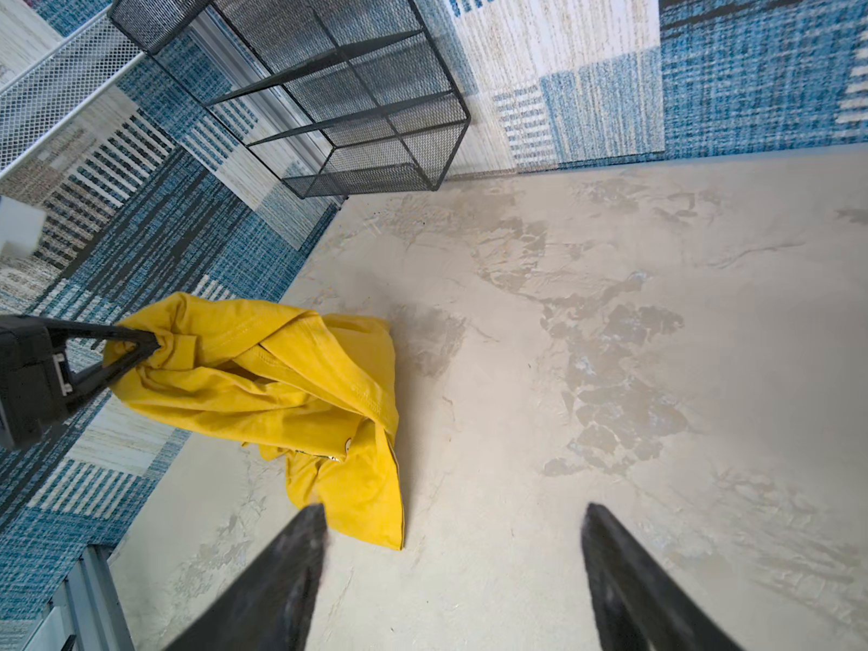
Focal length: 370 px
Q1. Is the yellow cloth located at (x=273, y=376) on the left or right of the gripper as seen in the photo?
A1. Left

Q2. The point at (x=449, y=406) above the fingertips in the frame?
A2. Yes

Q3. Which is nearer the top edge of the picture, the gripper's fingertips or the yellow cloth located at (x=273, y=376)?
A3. The yellow cloth located at (x=273, y=376)

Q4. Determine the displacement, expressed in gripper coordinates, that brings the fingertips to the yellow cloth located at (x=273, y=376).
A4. Left: 159 mm, down: 103 mm, forward: 214 mm

